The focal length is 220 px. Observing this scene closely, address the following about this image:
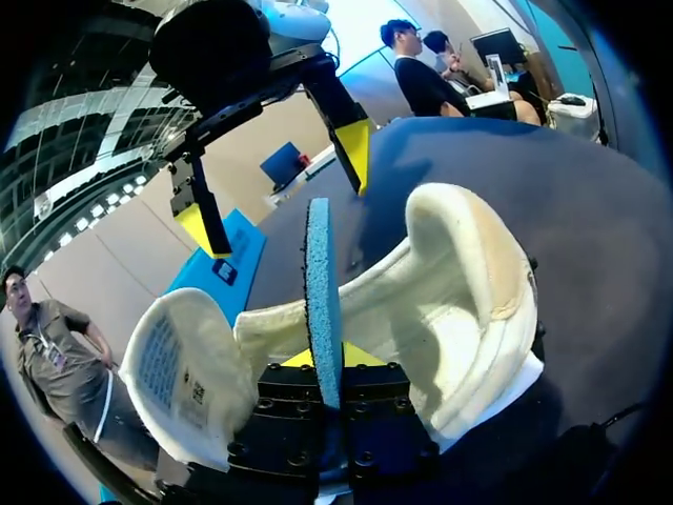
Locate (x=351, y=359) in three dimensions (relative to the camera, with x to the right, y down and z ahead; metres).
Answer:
(0.008, 0.046, 0.094)

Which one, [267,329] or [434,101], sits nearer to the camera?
[267,329]

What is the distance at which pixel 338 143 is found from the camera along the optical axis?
107mm

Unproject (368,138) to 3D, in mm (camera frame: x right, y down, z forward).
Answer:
(18, -62, 103)

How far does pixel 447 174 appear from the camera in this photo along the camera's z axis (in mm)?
285

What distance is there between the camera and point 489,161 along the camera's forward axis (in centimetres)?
23.6

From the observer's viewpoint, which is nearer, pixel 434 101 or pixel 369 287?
pixel 369 287

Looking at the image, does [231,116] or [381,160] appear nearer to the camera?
[231,116]

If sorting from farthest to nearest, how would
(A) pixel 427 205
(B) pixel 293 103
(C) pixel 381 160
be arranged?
(B) pixel 293 103
(C) pixel 381 160
(A) pixel 427 205

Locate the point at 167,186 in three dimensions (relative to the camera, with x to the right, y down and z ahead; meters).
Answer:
(-1.857, -0.789, 1.873)

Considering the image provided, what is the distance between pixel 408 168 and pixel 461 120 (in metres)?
0.222

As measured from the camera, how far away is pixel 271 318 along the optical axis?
0.105m

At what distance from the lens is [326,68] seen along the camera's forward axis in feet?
0.332

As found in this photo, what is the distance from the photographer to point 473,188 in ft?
0.745

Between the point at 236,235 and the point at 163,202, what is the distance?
213.6cm

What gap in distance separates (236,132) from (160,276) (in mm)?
1648

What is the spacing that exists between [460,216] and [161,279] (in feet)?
7.547

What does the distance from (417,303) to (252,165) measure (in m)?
2.474

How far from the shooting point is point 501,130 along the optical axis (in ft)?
0.850

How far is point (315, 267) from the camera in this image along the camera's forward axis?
0.061 metres

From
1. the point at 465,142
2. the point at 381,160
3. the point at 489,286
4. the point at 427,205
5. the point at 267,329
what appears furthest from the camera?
the point at 381,160

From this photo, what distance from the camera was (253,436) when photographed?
0.149 ft

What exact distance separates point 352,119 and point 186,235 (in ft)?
8.252
